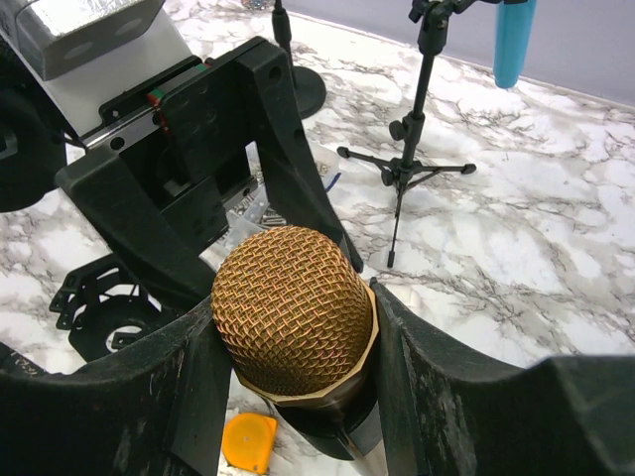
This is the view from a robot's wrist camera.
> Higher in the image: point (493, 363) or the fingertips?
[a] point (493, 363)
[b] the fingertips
b
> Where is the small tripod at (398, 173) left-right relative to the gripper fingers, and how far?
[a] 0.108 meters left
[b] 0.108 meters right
b
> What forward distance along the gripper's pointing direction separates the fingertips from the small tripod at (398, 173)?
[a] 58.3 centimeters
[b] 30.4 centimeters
b
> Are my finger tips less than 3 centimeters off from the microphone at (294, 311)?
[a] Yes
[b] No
b
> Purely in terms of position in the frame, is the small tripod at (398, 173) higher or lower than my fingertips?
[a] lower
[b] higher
b
